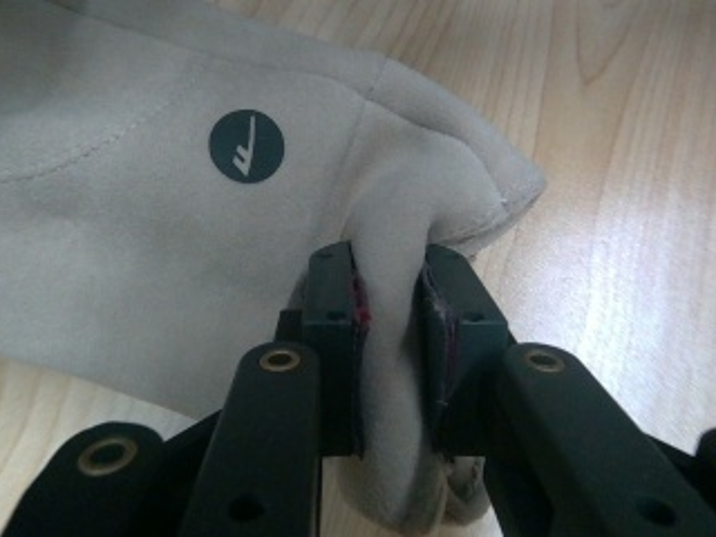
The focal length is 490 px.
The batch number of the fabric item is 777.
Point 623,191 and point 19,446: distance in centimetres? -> 17.5 centimetres
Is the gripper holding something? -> Yes, the gripper is pinching a piece of soft material.
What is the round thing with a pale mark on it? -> A logo badge
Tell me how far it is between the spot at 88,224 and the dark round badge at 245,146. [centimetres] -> 4.6 centimetres
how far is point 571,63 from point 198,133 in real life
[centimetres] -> 11.4 centimetres
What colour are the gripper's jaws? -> The gripper's jaws are mostly black.
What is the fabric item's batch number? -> The fabric item's batch number is 777.
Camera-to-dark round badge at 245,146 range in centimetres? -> 13.0 centimetres
